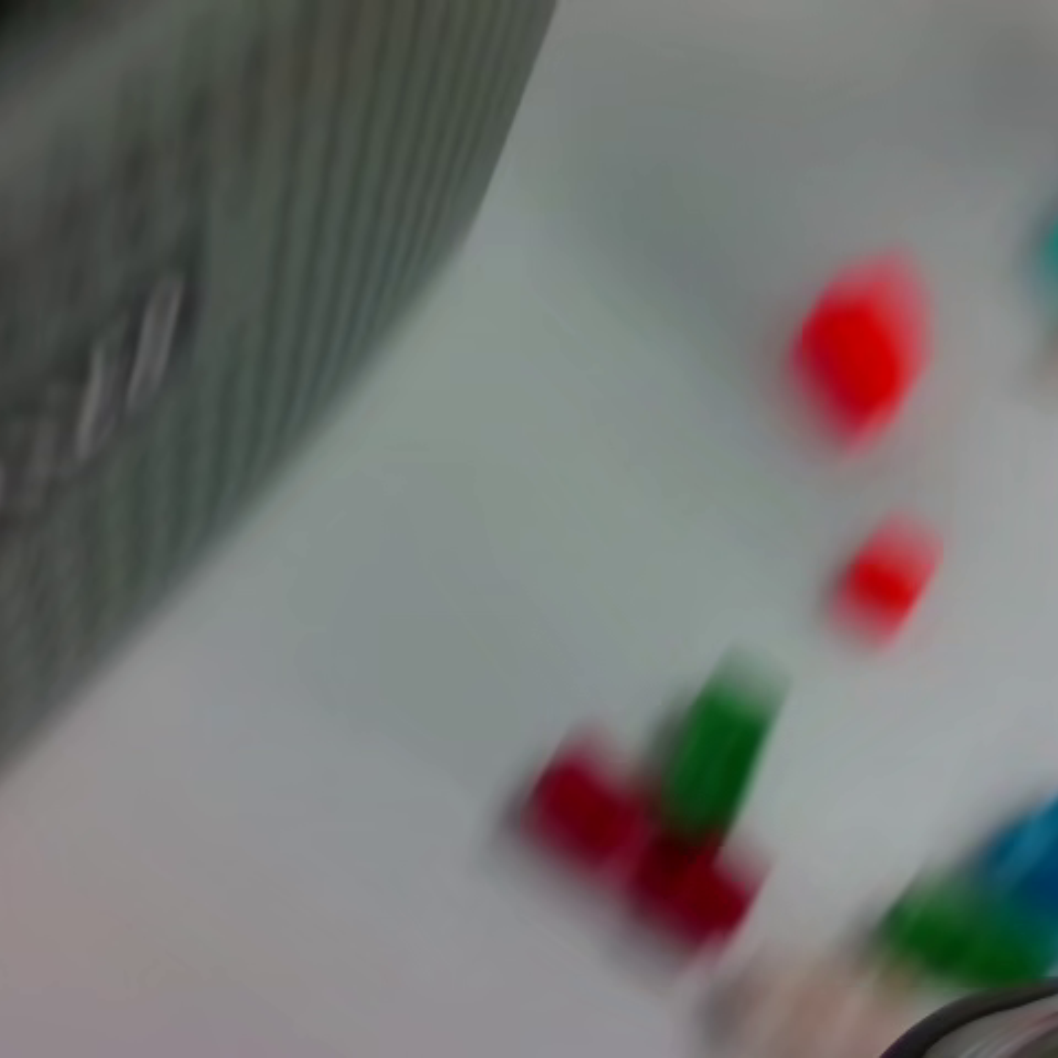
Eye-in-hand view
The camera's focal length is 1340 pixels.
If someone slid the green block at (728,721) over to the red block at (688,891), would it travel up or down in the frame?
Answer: down
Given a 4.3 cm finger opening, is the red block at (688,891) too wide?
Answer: no
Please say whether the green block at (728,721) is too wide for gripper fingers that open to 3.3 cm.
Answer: no
